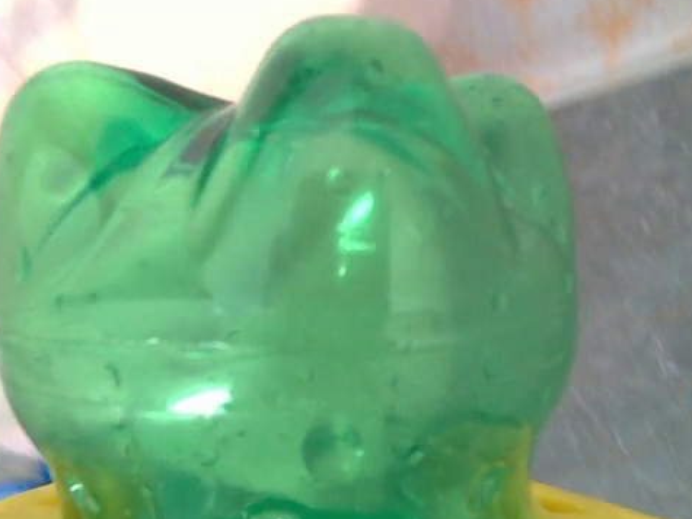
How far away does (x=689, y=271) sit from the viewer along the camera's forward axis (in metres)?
0.39

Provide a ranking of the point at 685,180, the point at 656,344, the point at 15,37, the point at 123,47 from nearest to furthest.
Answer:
the point at 15,37
the point at 123,47
the point at 656,344
the point at 685,180

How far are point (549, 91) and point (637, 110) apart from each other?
0.08 metres

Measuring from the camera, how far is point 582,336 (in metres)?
0.38

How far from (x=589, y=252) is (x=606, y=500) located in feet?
0.56

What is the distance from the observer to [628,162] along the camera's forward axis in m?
0.45

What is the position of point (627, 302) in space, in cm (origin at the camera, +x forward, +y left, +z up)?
(38.9, -18.7, -2.9)

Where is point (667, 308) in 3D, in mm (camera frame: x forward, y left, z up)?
(379, -209, -32)

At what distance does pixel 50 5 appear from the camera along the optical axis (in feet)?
1.01

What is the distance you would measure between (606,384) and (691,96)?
25.0 centimetres

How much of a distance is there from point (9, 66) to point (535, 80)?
0.42m

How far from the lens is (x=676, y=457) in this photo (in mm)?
331

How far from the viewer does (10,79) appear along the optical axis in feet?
1.02

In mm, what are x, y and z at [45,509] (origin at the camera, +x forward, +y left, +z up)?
(72, 40, -34)

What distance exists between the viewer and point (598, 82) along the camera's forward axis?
1.657 feet

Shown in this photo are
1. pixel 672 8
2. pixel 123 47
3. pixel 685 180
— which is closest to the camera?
pixel 123 47

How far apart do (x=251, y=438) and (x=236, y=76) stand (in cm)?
33.7

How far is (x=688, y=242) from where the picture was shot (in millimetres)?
400

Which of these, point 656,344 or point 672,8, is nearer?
point 656,344

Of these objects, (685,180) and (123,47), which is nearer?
(123,47)

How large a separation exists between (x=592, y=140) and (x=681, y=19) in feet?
0.44

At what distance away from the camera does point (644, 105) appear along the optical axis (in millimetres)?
473
